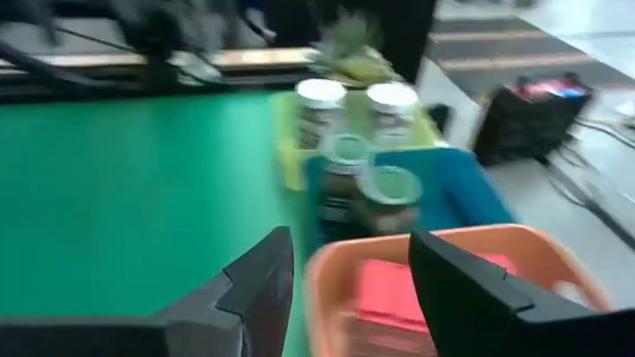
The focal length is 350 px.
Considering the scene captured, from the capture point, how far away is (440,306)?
0.272 feet

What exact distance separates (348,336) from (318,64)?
382 millimetres

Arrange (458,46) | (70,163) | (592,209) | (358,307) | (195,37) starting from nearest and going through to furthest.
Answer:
(358,307) → (70,163) → (195,37) → (592,209) → (458,46)

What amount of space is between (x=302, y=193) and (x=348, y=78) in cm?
19.6

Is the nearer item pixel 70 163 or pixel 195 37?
pixel 70 163

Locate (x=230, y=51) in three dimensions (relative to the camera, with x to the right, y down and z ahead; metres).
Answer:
(-0.167, -0.244, 0.676)

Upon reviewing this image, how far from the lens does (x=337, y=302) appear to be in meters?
0.270

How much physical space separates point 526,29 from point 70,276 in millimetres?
4138

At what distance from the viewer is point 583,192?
1.734 meters

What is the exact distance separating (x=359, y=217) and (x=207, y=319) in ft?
0.810

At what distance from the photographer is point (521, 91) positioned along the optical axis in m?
1.615

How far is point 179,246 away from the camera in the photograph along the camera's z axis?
355 millimetres

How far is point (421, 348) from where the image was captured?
228 millimetres

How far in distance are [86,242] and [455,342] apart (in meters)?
0.384

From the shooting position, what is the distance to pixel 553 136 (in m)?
1.802

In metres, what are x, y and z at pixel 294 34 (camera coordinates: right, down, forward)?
(-0.091, -0.577, 1.409)

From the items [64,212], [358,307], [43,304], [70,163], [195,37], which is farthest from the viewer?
[195,37]

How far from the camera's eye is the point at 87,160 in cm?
44.4

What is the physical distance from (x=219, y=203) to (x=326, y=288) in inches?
7.51

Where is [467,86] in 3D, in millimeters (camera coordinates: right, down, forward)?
(1065, -655, 2481)

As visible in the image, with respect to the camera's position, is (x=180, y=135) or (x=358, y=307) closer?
(x=358, y=307)

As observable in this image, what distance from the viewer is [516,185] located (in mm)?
1749

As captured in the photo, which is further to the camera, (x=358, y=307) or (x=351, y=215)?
(x=351, y=215)
